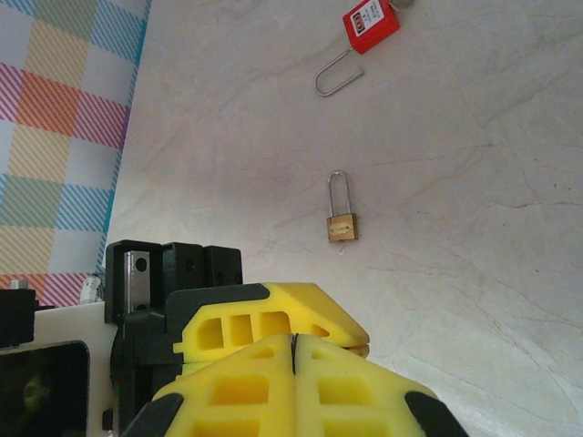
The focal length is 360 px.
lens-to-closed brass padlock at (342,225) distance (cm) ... 35
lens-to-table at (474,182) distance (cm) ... 29
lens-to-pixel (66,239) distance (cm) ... 68
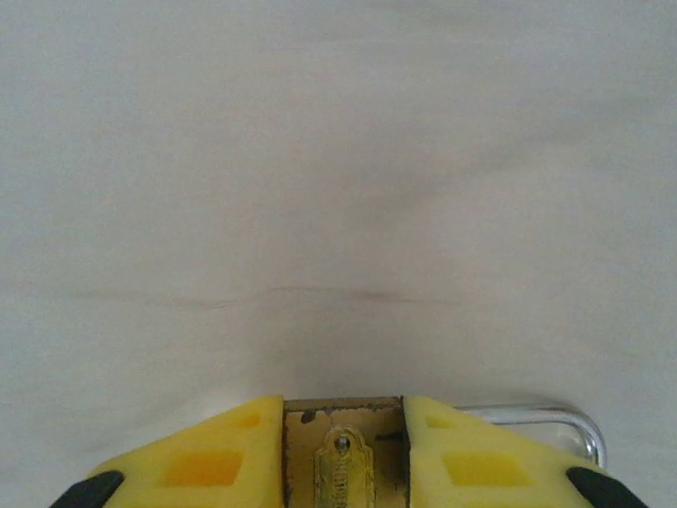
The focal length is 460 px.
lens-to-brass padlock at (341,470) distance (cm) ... 8
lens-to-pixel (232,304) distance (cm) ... 11
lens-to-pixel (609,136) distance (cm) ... 10
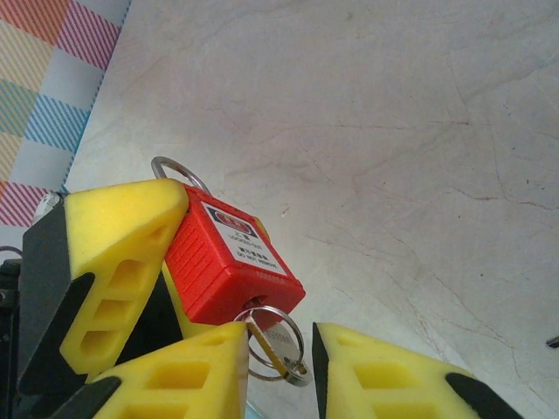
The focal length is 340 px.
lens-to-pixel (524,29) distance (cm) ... 22
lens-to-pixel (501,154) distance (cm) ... 22
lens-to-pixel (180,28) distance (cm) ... 49
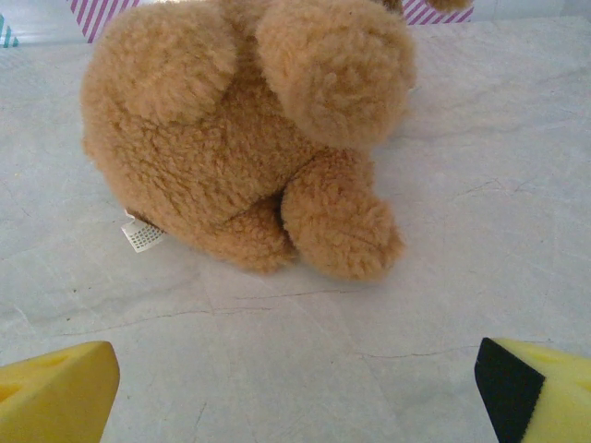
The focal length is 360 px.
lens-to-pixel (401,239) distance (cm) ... 17
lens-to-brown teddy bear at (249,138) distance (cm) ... 15
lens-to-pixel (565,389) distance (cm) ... 7
